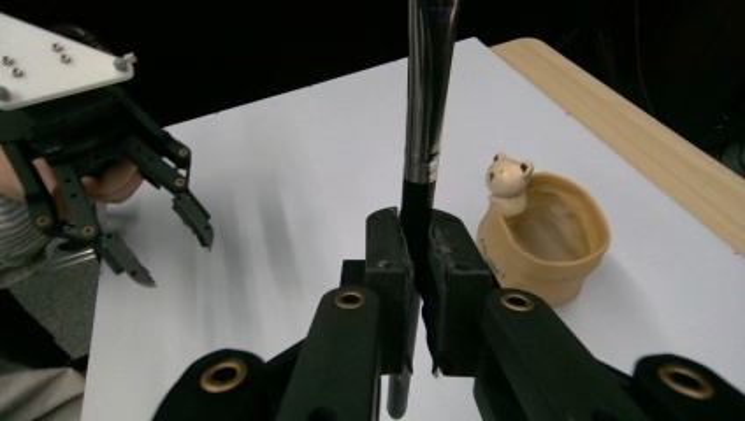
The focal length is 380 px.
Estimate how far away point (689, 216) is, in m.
0.323
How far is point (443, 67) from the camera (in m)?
0.068
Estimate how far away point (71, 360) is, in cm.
49.7
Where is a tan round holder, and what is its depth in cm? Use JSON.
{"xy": [543, 244], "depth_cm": 29.8}
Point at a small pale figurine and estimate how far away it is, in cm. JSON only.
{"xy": [508, 174], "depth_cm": 23.9}
